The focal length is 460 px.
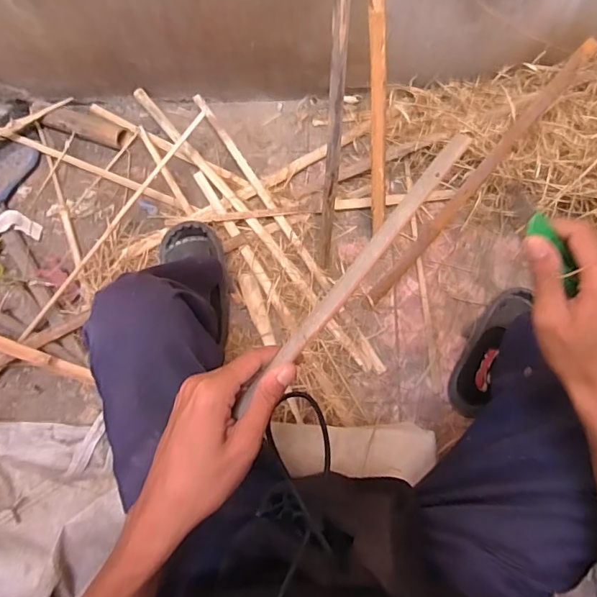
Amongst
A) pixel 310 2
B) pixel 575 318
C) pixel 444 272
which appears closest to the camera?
pixel 575 318

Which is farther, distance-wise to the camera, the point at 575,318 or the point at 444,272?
the point at 444,272

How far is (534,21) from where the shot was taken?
0.86m

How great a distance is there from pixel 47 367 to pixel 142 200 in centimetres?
40.1

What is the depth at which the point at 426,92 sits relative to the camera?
3.418 feet

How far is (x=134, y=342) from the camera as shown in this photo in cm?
50.0

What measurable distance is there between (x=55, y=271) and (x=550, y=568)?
1.06 metres

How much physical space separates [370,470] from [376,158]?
0.56 metres

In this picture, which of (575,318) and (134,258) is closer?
(575,318)

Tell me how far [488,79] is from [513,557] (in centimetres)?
96.4

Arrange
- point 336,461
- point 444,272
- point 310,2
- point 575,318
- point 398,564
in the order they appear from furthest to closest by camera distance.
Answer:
1. point 444,272
2. point 310,2
3. point 336,461
4. point 398,564
5. point 575,318

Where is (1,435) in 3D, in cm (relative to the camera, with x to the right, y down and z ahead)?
(-58.2, 26.1, 102.0)

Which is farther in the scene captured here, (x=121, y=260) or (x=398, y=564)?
(x=121, y=260)

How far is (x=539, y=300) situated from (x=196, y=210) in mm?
895

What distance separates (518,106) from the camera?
0.95 metres

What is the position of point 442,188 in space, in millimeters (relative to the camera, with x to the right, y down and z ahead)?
(343, -264, 1047)

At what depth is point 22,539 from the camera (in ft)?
3.19

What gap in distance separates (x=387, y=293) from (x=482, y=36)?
1.963ft

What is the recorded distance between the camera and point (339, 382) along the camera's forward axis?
3.182ft

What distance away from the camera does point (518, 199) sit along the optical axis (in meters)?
0.92

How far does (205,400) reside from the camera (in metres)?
0.36

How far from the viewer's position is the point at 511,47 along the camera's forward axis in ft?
3.07

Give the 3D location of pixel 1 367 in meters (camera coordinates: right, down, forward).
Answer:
(-0.612, 0.132, 1.054)
